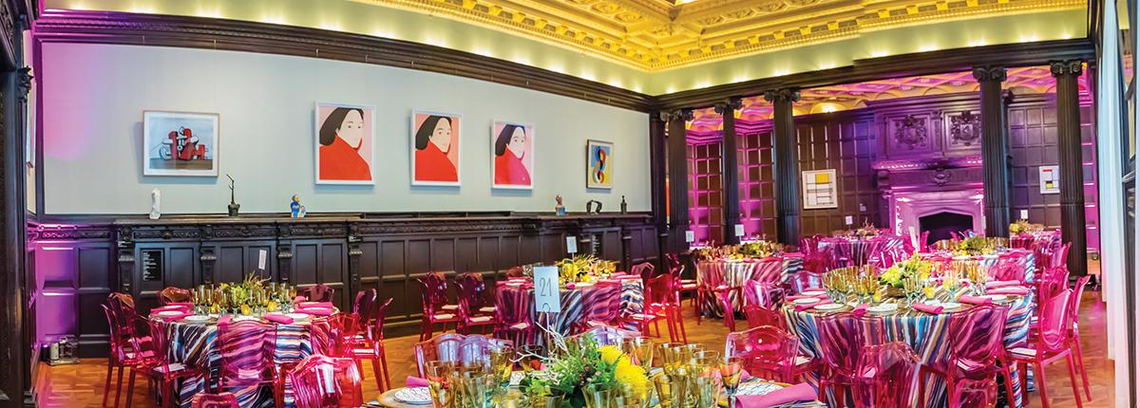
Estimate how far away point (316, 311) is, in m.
5.723
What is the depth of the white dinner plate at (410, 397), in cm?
286.9
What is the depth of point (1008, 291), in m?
5.281
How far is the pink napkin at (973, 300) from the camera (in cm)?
489.1
